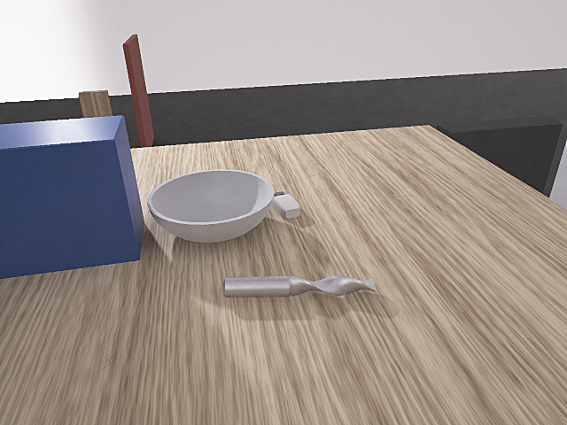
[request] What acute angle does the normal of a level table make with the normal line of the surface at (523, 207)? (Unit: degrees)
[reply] 0 degrees.
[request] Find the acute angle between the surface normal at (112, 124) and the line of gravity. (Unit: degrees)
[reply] 0 degrees.
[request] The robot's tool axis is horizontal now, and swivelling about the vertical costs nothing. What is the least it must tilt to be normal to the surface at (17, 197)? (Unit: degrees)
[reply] 0 degrees.
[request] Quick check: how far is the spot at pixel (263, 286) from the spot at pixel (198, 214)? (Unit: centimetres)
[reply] 11.7 cm.
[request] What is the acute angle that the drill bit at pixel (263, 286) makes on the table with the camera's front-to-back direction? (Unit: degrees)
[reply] 89 degrees.
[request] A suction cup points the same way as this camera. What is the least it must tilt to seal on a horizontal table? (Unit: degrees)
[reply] 62 degrees.
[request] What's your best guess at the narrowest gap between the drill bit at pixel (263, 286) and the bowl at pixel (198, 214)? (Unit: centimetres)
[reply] 3.7 cm.
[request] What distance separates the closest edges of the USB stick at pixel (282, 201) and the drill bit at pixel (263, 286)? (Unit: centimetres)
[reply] 8.6 cm.
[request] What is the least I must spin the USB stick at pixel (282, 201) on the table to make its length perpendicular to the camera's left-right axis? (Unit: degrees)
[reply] 21 degrees.
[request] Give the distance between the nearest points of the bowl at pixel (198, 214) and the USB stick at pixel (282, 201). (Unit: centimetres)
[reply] 1.2 cm.
